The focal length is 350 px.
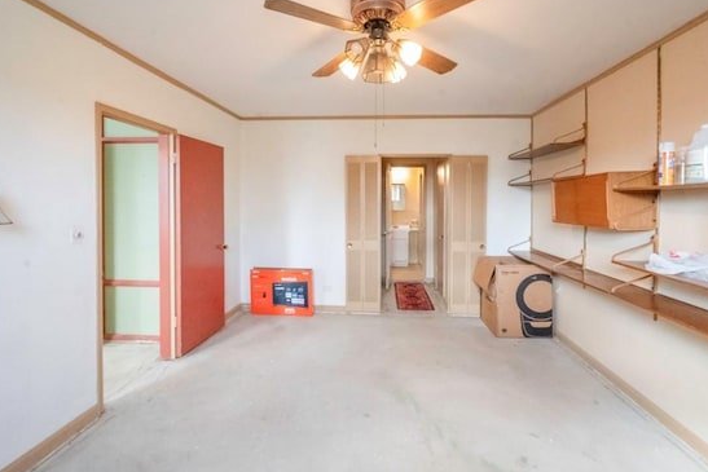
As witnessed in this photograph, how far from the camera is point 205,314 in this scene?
3.59 metres

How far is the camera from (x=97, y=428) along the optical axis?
2.29 m

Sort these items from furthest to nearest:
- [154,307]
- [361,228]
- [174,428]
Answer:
[361,228], [154,307], [174,428]

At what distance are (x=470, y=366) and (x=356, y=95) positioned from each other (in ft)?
9.07

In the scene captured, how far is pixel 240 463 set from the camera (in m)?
1.97

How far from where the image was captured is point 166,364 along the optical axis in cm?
313

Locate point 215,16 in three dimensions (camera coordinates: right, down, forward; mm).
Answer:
(-802, -1283, 1975)

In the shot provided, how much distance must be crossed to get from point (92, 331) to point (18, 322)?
500 mm

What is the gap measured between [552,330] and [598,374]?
81cm

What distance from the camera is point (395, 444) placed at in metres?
2.09

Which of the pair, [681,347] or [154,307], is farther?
[154,307]

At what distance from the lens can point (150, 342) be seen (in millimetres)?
3581

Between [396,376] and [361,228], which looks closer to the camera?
[396,376]

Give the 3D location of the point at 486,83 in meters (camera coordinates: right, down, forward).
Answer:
(1.20, -1.39, 3.04)

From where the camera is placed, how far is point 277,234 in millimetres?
4524

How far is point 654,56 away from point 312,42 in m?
2.30

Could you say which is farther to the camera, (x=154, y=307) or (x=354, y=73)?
(x=154, y=307)

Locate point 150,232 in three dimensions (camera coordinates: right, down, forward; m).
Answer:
(-1.98, -0.05, 3.45)

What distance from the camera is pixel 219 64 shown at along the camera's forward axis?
2673 mm

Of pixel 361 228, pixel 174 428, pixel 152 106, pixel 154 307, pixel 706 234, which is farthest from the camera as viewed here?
pixel 361 228

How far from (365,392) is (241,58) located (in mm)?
2671

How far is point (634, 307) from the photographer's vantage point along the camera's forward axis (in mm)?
2305

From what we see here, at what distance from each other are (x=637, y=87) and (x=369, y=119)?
268 centimetres
